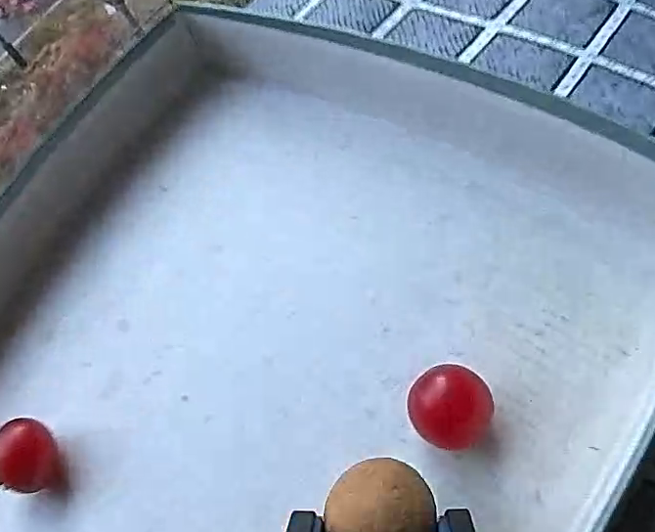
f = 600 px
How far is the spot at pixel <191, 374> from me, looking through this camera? 6.8 inches
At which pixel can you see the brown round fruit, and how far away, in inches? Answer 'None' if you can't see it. <379, 519>, 4.2 inches
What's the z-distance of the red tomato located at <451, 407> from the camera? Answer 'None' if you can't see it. 5.2 inches
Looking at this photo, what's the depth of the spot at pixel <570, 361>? 5.7 inches
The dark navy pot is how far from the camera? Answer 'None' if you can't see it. None
